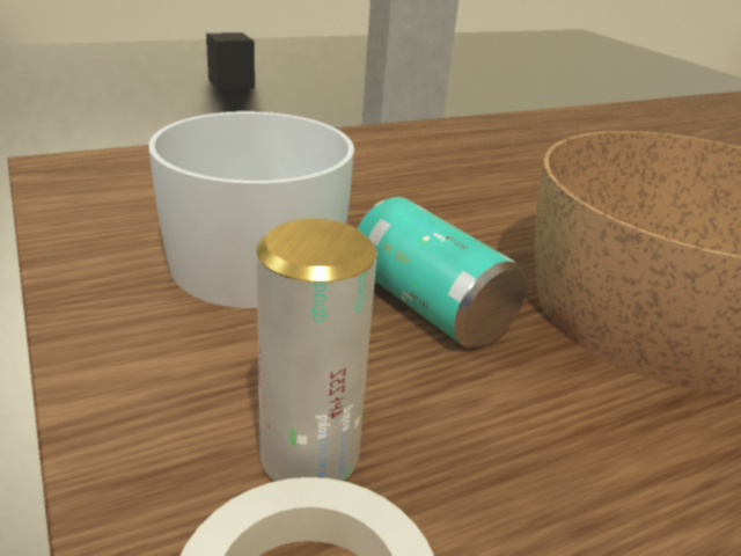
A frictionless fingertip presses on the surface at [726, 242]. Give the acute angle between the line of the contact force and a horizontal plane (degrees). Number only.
12
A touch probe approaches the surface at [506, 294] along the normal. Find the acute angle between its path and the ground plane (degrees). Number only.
0
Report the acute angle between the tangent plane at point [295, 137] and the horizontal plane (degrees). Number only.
89
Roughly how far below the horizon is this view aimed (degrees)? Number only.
31
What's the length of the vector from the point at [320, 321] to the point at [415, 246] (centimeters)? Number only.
18.7
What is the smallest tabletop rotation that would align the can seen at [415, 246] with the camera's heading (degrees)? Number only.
40
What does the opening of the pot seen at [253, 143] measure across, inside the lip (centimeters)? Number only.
13.9
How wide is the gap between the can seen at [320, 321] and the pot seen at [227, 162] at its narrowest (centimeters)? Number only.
11.6
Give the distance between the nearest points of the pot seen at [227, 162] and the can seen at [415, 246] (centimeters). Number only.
0.9
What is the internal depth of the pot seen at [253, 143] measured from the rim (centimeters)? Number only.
9.5
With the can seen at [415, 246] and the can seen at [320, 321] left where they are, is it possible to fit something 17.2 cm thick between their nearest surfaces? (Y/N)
N
